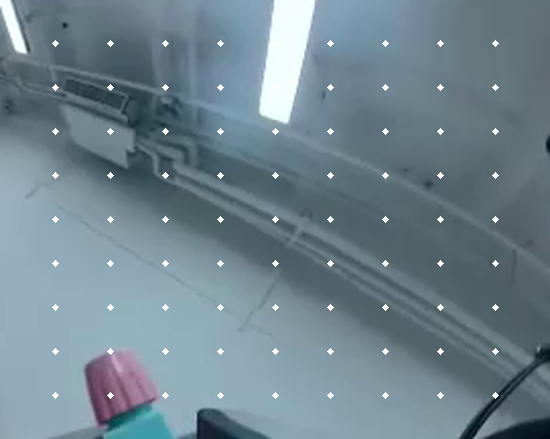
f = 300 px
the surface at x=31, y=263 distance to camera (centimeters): 231
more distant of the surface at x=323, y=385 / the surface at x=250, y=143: surface at x=250, y=143
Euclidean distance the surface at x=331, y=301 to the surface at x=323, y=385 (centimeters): 76
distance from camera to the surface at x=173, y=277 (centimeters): 262
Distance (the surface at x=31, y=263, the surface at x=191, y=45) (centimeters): 255
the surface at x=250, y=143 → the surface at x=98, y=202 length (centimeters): 175
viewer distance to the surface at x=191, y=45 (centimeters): 249
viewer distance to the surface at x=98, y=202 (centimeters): 293
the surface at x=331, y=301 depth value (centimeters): 286
